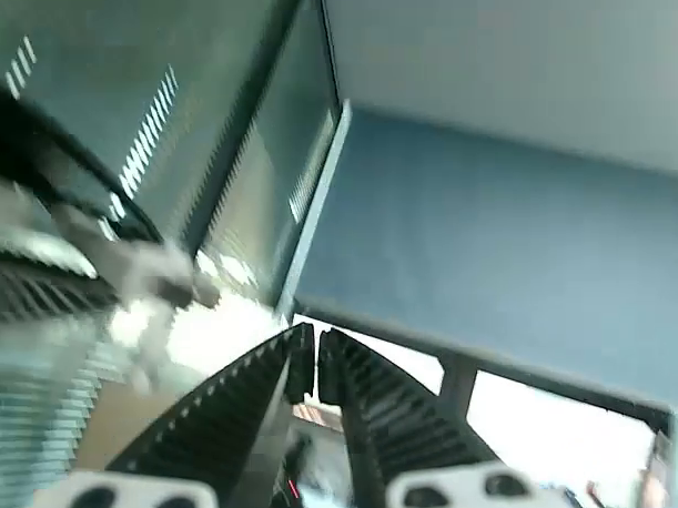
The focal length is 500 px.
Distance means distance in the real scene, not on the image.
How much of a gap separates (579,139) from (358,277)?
3.608 ft

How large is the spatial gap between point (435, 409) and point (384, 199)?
85.00 inches

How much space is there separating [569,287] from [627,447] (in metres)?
0.767

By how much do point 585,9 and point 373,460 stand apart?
1.798 metres

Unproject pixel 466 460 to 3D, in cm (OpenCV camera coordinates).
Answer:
(2.1, 3.4, 8.2)

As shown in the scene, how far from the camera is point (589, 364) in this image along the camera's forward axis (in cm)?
202.5

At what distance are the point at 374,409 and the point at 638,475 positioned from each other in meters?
2.585

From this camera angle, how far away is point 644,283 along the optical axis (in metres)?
2.071

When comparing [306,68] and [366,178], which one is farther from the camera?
[366,178]

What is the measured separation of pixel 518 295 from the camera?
210.0 cm

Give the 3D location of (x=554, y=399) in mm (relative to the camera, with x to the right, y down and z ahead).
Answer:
(968, 656, 2239)

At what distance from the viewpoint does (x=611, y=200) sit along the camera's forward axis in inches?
84.59

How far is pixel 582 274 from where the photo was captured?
2.098m

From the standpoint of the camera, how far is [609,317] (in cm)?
205.4

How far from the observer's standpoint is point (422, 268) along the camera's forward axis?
215.4cm

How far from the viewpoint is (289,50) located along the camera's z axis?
1628 millimetres

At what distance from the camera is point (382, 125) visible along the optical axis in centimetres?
230.0

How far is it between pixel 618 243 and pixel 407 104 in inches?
42.41

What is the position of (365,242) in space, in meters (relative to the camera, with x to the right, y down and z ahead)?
(0.117, -0.051, 2.199)

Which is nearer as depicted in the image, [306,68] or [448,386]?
[306,68]
